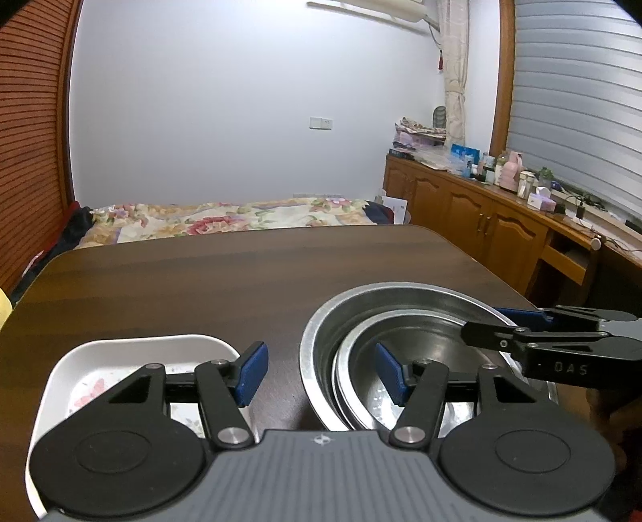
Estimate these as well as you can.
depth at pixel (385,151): 2132 millimeters
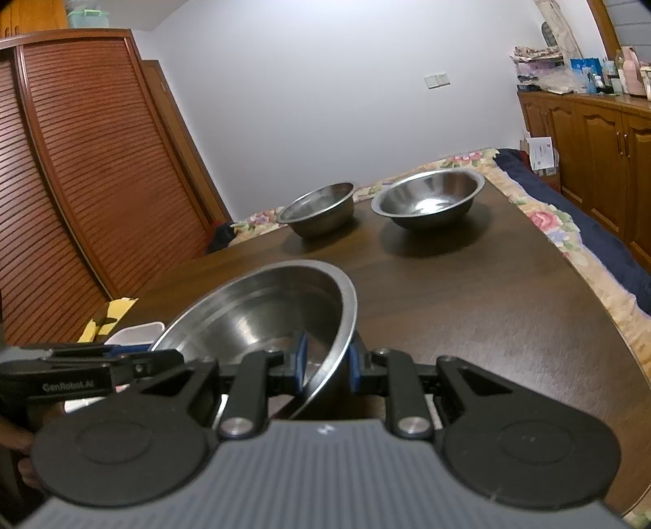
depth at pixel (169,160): 1244 millimeters
